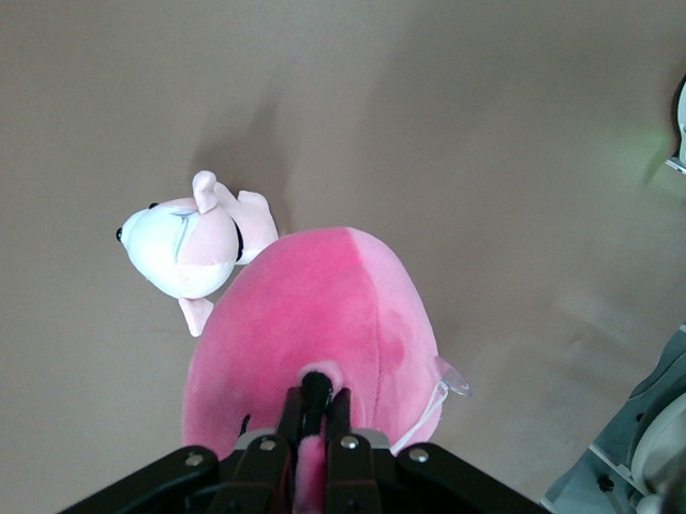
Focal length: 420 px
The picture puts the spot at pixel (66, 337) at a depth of 60.0 centimetres.
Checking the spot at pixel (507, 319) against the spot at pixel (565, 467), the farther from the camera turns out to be the spot at pixel (565, 467).
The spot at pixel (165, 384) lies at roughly 64.2 centimetres from the camera.
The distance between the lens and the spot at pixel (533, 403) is 71.3 centimetres.
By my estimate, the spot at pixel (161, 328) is 60.7 centimetres from the camera.
